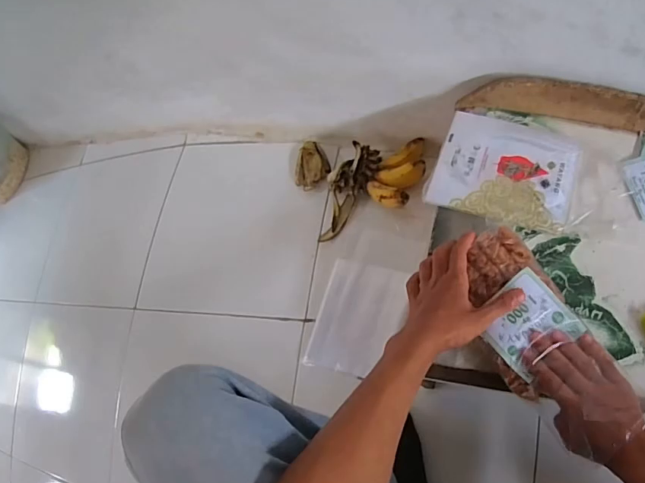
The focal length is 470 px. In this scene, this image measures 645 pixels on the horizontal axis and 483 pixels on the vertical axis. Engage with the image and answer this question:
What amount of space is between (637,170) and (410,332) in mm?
392

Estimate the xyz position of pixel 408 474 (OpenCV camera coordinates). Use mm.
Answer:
(108, 312, 564)

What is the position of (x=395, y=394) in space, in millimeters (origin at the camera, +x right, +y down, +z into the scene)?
(61, 132, 384)

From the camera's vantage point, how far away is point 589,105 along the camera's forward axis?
564mm

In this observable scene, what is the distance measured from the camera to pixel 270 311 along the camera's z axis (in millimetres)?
821

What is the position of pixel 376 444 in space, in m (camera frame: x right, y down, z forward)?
(0.039, 0.158, 0.338)

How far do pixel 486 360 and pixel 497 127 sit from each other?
0.33 m

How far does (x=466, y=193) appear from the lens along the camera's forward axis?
58.9cm

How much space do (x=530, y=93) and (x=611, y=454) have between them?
1.572 feet

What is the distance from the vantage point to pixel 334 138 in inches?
36.64

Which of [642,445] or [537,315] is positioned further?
[537,315]

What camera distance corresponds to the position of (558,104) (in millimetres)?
583

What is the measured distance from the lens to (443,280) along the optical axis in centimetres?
50.0

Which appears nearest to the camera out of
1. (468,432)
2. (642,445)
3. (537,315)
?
(642,445)

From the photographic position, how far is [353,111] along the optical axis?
0.84m

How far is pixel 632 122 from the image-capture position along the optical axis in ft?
1.79

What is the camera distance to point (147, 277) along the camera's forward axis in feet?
3.14

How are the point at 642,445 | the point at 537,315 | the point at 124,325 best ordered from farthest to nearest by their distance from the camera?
the point at 124,325
the point at 537,315
the point at 642,445

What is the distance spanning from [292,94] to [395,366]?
617mm

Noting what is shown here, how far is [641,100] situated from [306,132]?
24.98 inches

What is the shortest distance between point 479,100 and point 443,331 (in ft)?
1.21

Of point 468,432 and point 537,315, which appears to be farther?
point 468,432

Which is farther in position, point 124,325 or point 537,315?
point 124,325
